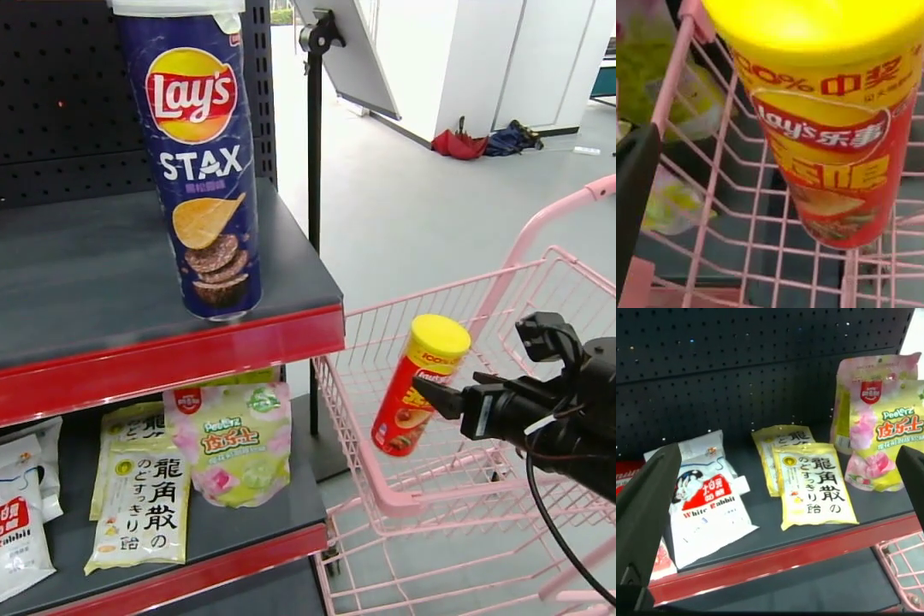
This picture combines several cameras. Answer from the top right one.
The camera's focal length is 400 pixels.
Of the two, the spot at pixel (915, 17) and the spot at pixel (637, 41), which is closest to the camera? Answer in a sentence. -> The spot at pixel (915, 17) and the spot at pixel (637, 41) differ in depth, and the closer of them is the spot at pixel (915, 17).
Of the two, the can located at (839, 115) and the spot at pixel (659, 67), which is closest to the camera? Answer in a sentence. -> The can located at (839, 115) and the spot at pixel (659, 67) differ in depth, and the closer of them is the can located at (839, 115).
Of the two, the spot at pixel (863, 63) and the spot at pixel (839, 212), which is closest to the camera? Answer in a sentence. -> The spot at pixel (863, 63) and the spot at pixel (839, 212) differ in depth, and the closer of them is the spot at pixel (863, 63).
Of the two, the spot at pixel (642, 161) and the spot at pixel (711, 248), which is closest to the camera? Answer in a sentence. -> The spot at pixel (642, 161) and the spot at pixel (711, 248) differ in depth, and the closer of them is the spot at pixel (642, 161).
Now find how far the spot at pixel (637, 41) is from the can located at (839, 115). [centimetres] Answer in a sentence. -> In the real scene, the can located at (839, 115) and the spot at pixel (637, 41) are separated by 28.9 centimetres, point to point.
What's the as-the-crow-flies distance from the spot at pixel (839, 212) to the spot at pixel (642, 161) in centimetres? Answer in a sentence. -> The distance of the spot at pixel (839, 212) from the spot at pixel (642, 161) is about 11.6 centimetres.
